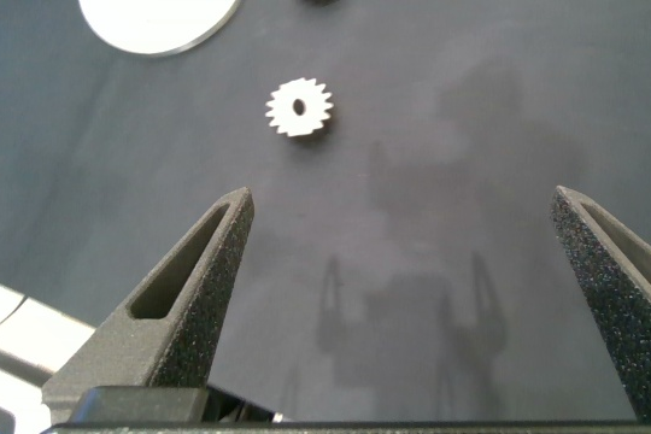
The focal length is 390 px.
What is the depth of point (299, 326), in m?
0.28
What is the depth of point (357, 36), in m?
0.31
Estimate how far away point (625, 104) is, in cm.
28.0
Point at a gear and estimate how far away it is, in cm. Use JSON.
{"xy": [300, 104], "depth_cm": 28.4}
